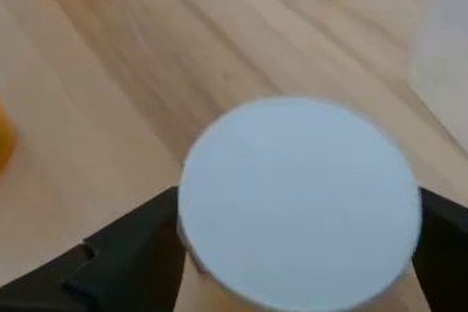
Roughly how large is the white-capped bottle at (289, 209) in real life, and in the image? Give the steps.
Physical size ~ 4.5 cm
Opposite edges: (222, 117), (363, 310)
Apparent size = sqrt((363 - 222)**2 + (310 - 117)**2) = 239 px
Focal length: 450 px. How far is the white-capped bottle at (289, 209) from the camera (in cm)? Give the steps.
Depth = focal length * physical size / apparent size = 450 * 4.5 / 239 = 8.5 cm
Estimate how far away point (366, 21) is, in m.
0.21
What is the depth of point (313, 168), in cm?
8.7
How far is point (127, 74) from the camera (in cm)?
18.5
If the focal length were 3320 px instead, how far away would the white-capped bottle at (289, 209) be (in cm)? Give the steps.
Depth = focal length * physical size / apparent size = 3320 * 4.5 / 239 = 62.5 cm
